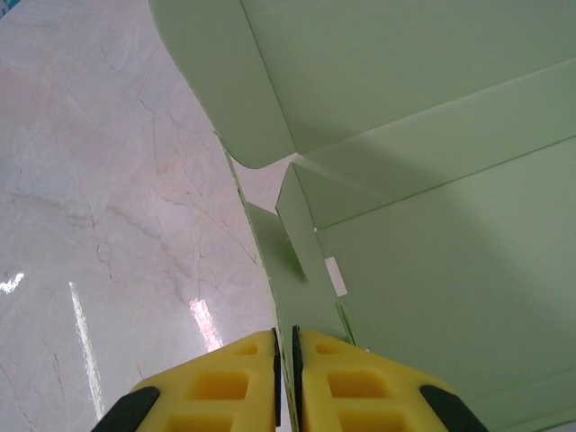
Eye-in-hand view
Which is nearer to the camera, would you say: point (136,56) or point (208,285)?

point (208,285)

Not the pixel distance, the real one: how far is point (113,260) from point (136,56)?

20.0 cm

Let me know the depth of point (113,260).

25.5 cm

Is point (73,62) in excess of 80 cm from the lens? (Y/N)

N

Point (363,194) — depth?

16.8 cm

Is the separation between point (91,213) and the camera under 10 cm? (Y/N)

N

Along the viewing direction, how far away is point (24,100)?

38.5 cm

